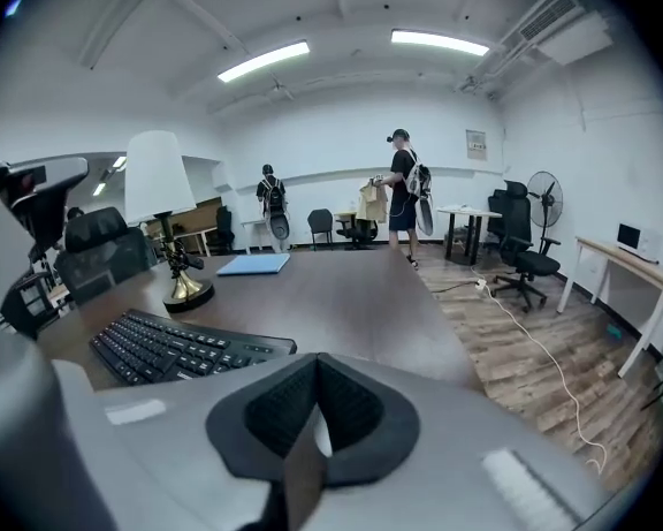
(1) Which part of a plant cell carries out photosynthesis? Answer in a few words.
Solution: The chloroplast
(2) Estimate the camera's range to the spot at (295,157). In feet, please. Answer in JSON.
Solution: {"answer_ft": 10.2}
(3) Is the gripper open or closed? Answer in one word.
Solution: Open
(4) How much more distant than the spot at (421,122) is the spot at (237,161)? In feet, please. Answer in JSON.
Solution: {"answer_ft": 2.2}
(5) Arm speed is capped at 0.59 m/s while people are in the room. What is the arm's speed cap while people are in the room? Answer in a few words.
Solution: 0.59 m/s
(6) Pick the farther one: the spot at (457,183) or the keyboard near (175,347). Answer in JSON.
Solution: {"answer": "spot at (457,183)"}
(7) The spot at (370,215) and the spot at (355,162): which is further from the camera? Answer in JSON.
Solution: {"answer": "spot at (355,162)"}
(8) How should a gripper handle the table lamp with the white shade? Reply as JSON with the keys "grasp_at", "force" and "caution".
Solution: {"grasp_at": "the stem or base", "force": "gentle but firm", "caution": "keep it upright and avoid squeezing the shade"}
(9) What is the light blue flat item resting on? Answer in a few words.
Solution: The dark brown desk
